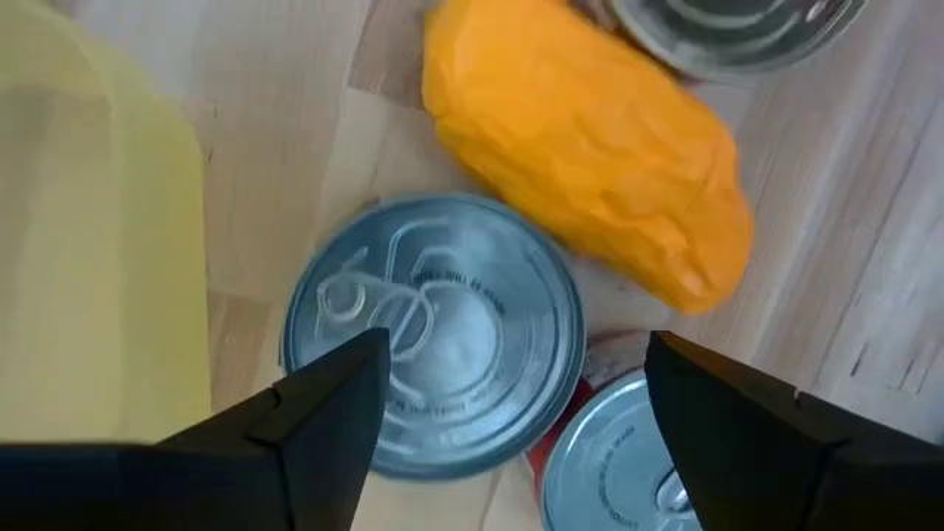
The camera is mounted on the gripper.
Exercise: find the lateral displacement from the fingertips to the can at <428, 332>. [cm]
left by 2.3 centimetres

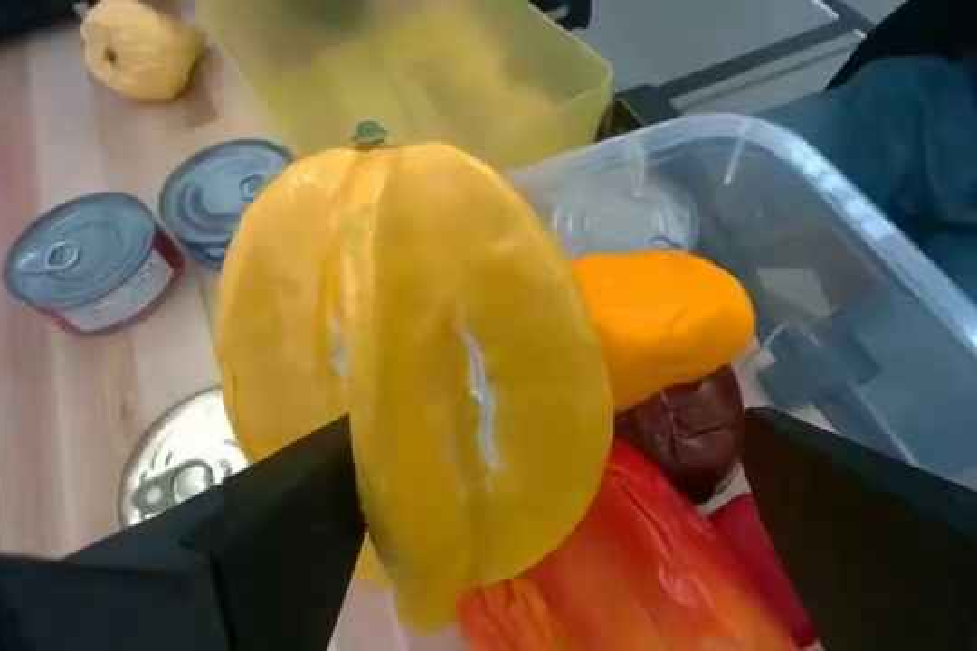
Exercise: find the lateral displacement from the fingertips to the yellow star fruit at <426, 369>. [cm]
left by 2.5 centimetres

